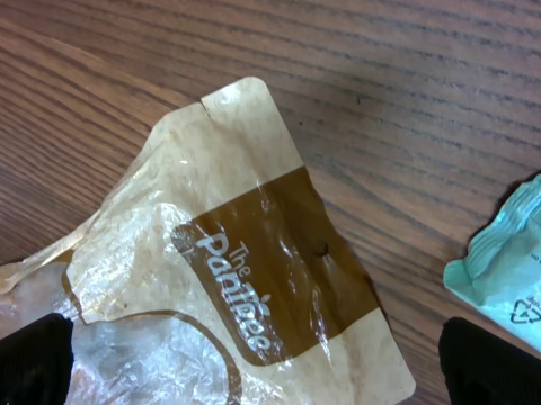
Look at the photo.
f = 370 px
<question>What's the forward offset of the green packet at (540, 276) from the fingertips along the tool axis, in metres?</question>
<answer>0.030 m from the fingertips.</answer>
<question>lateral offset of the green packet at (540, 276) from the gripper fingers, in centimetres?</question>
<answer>It's 9.3 cm right.</answer>
